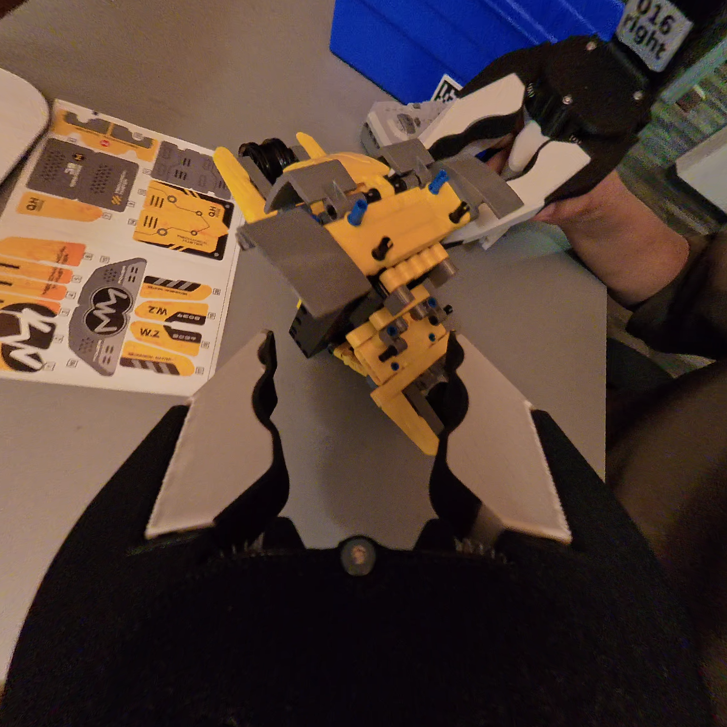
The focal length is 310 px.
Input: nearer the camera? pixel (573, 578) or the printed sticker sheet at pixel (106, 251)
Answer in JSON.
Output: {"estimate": "pixel (573, 578)"}
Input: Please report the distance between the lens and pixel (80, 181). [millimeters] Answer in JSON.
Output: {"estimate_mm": 199}
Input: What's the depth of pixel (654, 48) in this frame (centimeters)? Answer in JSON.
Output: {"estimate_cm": 17.4}
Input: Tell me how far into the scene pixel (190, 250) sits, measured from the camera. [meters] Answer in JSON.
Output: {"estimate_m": 0.213}
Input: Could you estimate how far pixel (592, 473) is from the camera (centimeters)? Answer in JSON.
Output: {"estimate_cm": 7.1}
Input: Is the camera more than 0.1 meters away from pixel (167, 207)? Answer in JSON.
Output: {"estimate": true}
